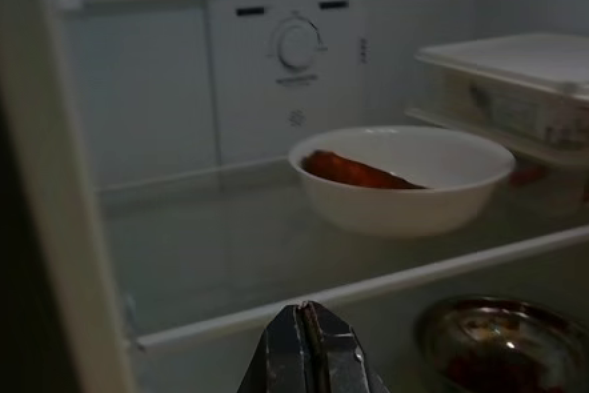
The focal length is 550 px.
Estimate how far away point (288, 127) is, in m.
0.492
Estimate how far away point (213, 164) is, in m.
0.482
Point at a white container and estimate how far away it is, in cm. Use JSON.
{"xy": [564, 91], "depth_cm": 32.0}
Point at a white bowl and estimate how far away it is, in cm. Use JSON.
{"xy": [348, 207], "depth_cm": 32.6}
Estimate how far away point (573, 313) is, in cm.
49.8
